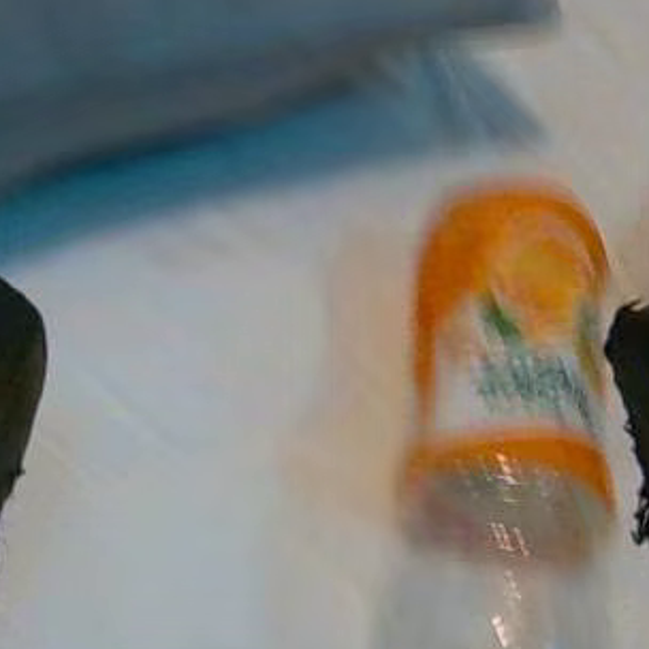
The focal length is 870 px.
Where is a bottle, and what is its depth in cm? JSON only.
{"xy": [504, 472], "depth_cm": 21.5}
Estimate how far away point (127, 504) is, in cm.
24.4
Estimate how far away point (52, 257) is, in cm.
29.2
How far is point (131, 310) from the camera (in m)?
0.28
